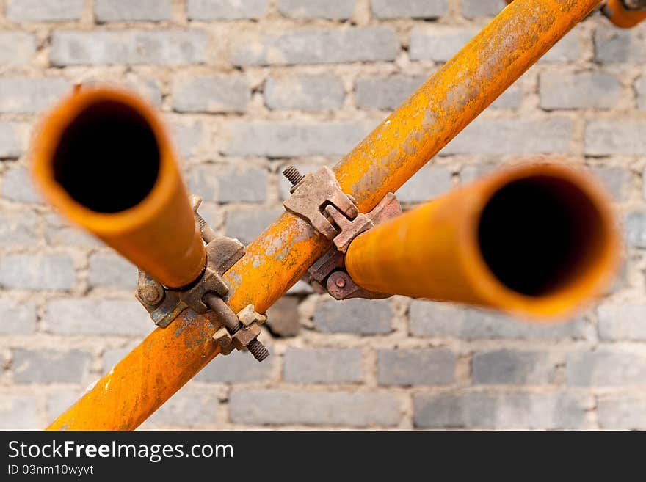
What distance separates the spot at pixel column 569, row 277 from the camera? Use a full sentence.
Relative to the camera, the spot at pixel column 569, row 277 sits at a depth of 34.5cm.
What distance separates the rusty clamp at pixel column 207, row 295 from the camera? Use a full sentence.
Relative to the camera, the rusty clamp at pixel column 207, row 295 sits at a depth of 53.6cm.
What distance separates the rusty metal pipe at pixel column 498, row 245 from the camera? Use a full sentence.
Relative to the camera, the rusty metal pipe at pixel column 498, row 245 sits at a depth of 35.2cm.
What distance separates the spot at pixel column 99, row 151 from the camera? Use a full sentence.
Relative to the camera, the spot at pixel column 99, row 151 sits at a depth of 38.8cm.
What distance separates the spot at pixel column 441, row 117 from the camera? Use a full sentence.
Relative to the camera, the spot at pixel column 441, row 117 sits at a depth of 56.6cm.
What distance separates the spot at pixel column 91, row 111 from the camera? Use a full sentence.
Relative to the camera, the spot at pixel column 91, row 111 sits at a depth of 36.6cm.
